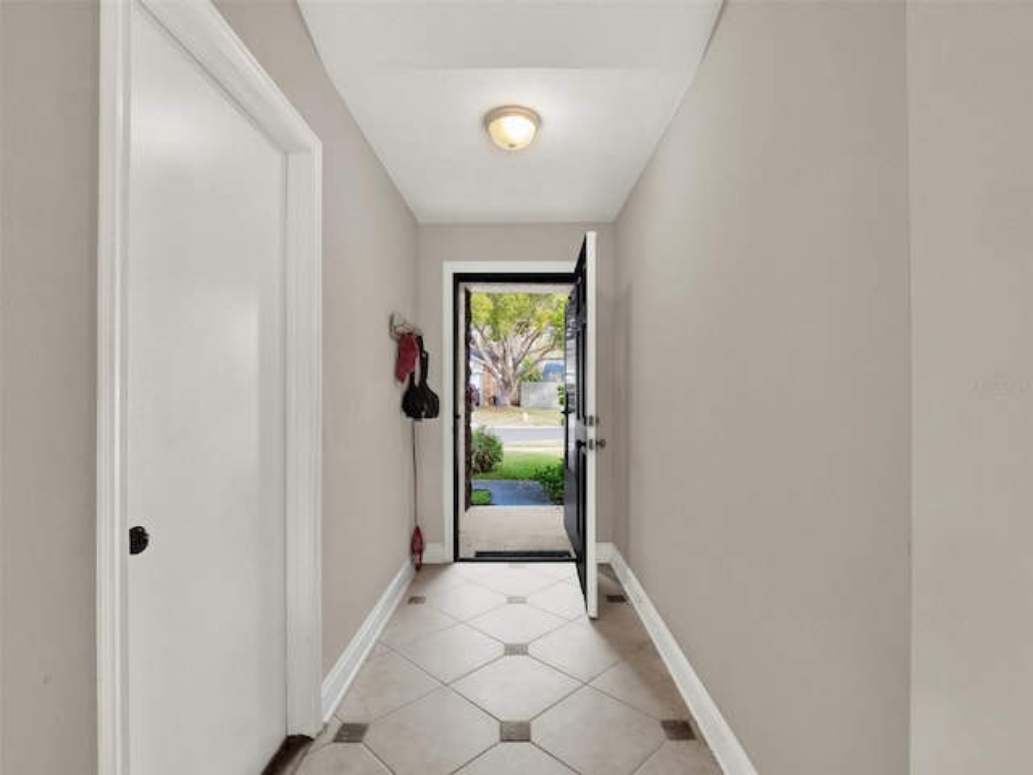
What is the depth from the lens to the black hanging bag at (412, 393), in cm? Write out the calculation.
Edge pixels: (413, 372), (413, 420)
Actual size parallel to the image plane: about 29.6 cm
Size in the image = 420 - 372 = 48 px
Focal length: about 490 px
Distance = focal length * actual size / size in the image = 490 * 29.6 / 48 = 302.2 cm
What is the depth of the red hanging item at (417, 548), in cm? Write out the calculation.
Edge pixels: (417, 524), (417, 571)
Actual size parallel to the image plane: about 30.2 cm
Size in the image = 571 - 524 = 47 px
Distance = focal length * actual size / size in the image = 490 * 30.2 / 47 = 314.9 cm
